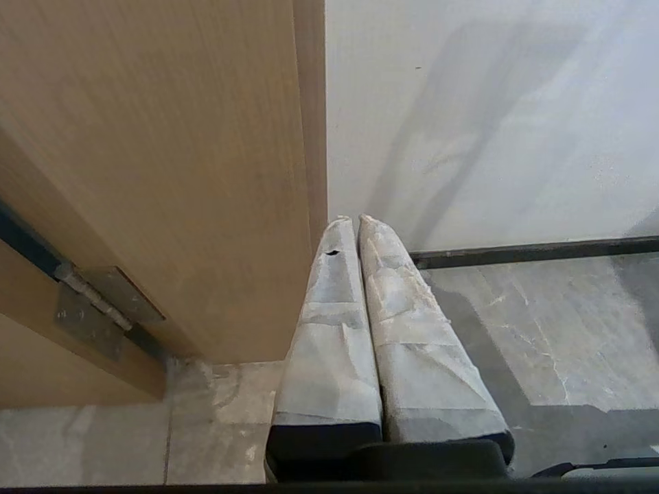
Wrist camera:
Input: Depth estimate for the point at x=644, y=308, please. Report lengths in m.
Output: 0.793 m
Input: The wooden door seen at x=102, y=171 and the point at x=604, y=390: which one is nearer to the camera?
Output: The wooden door seen at x=102, y=171
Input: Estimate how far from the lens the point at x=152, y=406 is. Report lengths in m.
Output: 0.687 m
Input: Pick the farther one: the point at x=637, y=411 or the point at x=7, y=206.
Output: The point at x=637, y=411
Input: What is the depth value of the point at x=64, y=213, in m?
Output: 0.353 m
